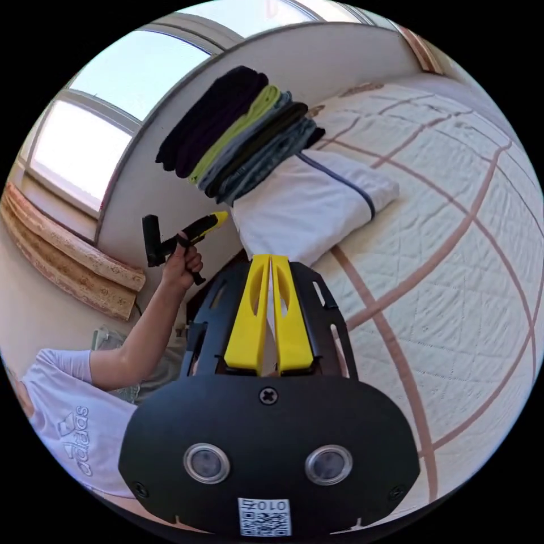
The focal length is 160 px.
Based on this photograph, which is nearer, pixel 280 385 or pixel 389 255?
pixel 280 385

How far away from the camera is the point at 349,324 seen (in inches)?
8.18

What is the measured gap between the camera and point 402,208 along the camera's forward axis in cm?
20.8

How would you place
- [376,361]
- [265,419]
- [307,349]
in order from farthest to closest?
[376,361] > [307,349] > [265,419]

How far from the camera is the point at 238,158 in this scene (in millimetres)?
412

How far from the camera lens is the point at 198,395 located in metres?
0.043

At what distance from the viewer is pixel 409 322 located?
0.519 feet

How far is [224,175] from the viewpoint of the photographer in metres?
0.438

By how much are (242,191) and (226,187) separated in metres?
0.056

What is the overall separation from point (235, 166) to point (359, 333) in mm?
546

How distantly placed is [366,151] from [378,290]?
37.4cm

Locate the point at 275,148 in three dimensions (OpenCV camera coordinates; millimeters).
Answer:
(9, -425, 422)

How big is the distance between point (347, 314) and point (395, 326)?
0.240ft

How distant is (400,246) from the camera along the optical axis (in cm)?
19.4

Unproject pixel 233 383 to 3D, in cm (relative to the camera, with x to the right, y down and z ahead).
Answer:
(-1.4, 3.7, 4.7)

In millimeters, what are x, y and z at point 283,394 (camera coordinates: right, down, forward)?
(4, 39, 45)

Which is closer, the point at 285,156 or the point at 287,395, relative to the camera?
the point at 287,395

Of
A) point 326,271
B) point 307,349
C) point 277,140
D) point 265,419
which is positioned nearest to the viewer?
point 265,419

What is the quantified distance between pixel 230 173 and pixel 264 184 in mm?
122

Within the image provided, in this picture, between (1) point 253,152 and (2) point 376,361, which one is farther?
(1) point 253,152

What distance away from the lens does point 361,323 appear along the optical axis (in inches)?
7.81

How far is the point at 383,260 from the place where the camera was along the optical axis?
206mm

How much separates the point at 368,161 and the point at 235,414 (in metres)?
0.470
